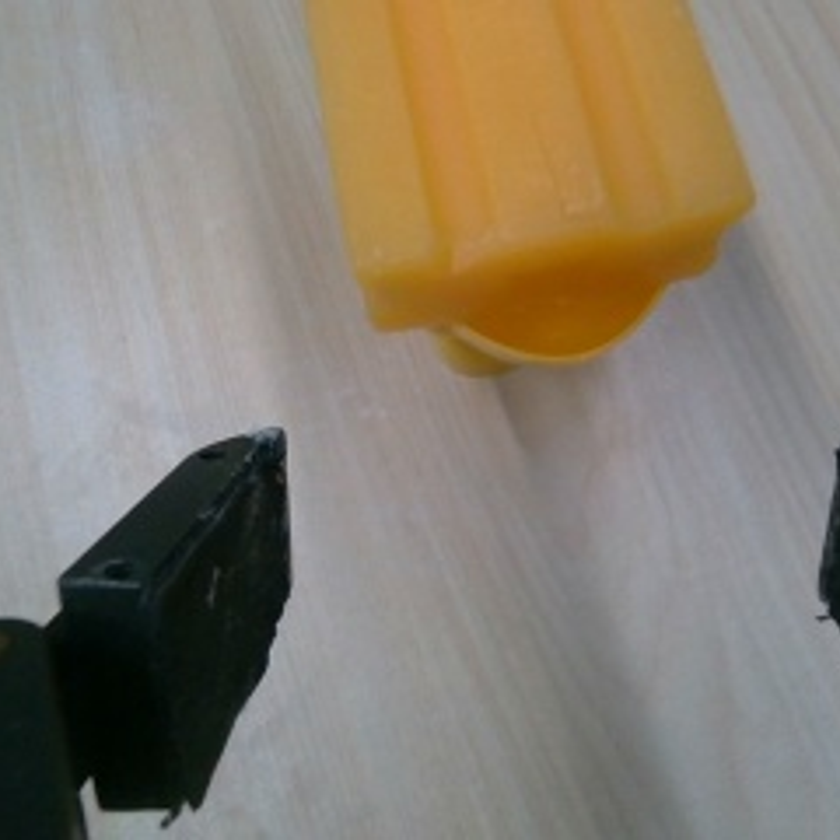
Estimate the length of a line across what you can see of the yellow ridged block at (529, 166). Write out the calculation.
True span ≈ 7.1 cm
Edge pixels: (340, 198), (734, 133)
Span in the image = √((734 − 340)² + (198 − 133)²) = 399 px
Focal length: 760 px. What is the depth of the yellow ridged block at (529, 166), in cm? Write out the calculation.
Distance = focal length × true span / span in the image = 760 × 7.1 / 399 = 13.5 cm
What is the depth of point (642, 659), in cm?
19.2
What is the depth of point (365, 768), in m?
0.184
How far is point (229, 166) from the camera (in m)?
0.231
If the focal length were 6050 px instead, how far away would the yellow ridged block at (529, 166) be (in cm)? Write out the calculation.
Distance = focal length × true span / span in the image = 6050 × 7.1 / 399 = 107.7 cm
